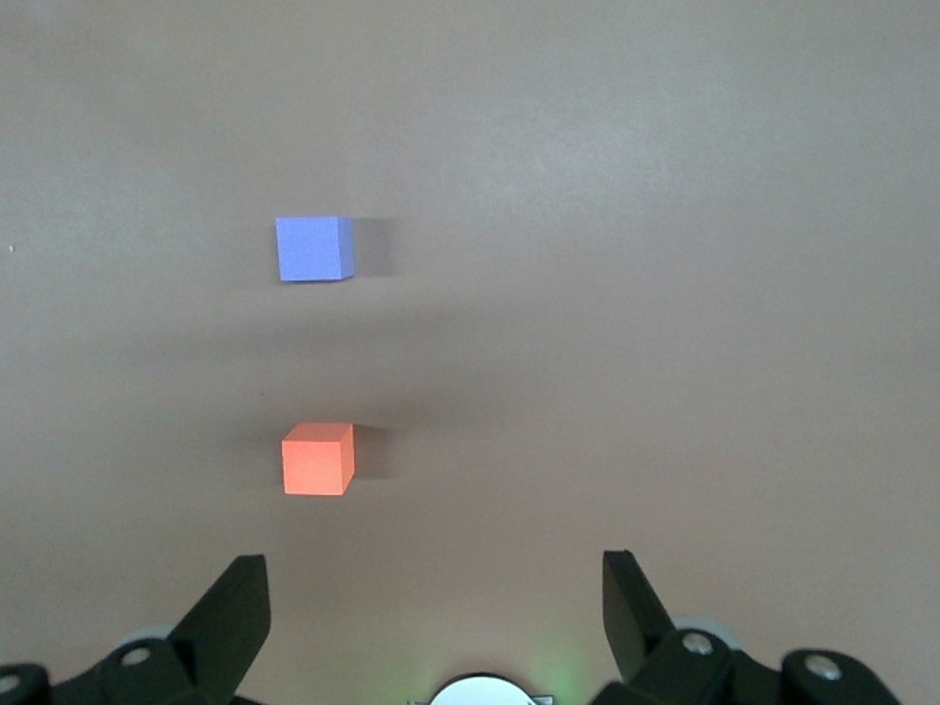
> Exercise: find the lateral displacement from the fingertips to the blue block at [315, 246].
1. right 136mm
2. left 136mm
2
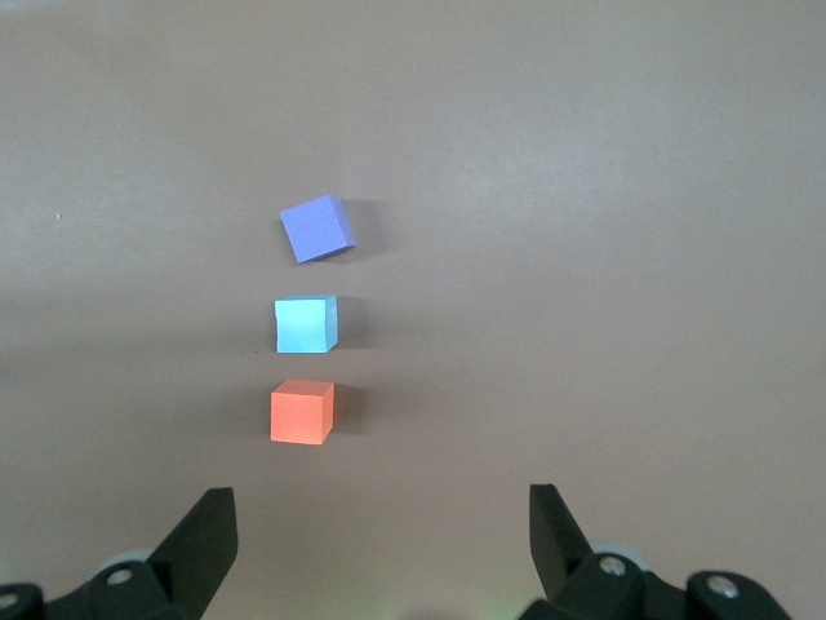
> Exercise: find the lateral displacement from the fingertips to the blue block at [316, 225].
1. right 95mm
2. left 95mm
2
